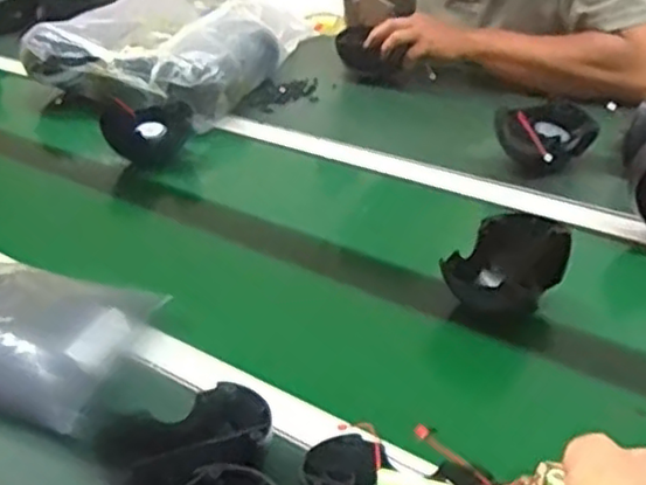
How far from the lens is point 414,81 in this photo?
4.290 ft

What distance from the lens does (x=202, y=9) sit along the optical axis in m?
1.39

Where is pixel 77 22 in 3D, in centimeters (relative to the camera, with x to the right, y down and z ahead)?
(-44.3, -39.4, 133.8)

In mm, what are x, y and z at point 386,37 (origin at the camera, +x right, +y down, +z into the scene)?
(93, -325, 1252)

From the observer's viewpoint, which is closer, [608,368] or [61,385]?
[61,385]

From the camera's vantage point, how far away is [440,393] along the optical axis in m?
0.87

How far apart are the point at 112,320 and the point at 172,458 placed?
213 millimetres

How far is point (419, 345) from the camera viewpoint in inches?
34.22

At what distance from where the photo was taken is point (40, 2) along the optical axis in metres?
1.61

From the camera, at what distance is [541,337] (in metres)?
0.83

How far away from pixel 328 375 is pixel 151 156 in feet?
1.57

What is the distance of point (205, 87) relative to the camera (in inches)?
45.43

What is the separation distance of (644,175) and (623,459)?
52.1 centimetres

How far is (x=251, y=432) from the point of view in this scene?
57.2cm

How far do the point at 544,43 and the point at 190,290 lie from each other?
67.4cm

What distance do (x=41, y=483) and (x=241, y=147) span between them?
2.225ft

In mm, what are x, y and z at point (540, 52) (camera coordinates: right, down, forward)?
(321, -289, 1229)

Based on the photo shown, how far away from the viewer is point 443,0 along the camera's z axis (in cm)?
140.9

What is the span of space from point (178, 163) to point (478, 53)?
50.6cm
